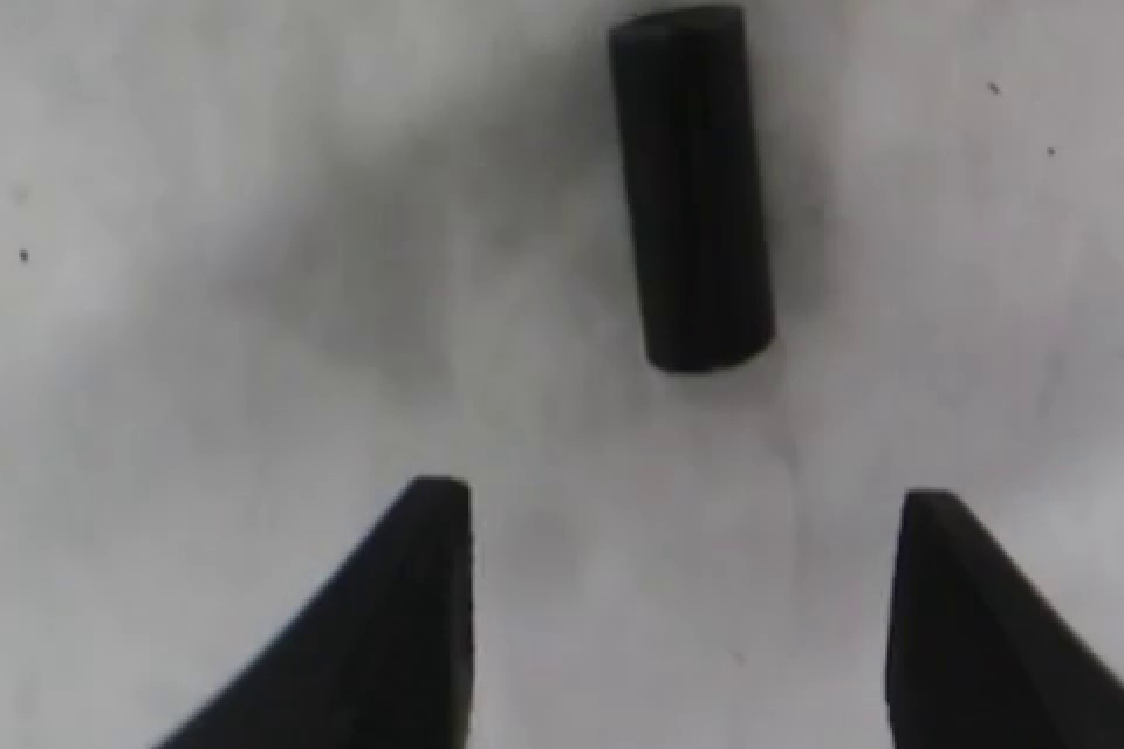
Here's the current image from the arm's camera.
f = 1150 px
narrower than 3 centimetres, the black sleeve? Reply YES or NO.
YES
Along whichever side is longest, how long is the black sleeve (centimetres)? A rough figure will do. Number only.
4
